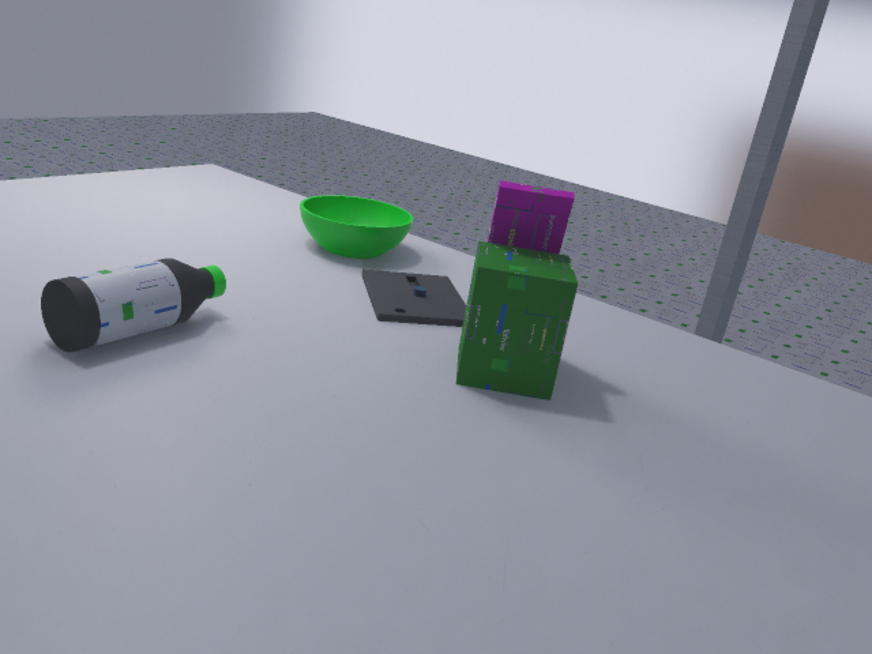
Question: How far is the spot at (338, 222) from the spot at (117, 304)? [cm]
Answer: 34.3

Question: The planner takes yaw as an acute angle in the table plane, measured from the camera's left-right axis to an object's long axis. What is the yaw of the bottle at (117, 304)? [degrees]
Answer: 55

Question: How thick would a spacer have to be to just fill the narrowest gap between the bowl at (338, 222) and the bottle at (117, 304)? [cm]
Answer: 21.2

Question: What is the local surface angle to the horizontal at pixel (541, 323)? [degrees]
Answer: 90

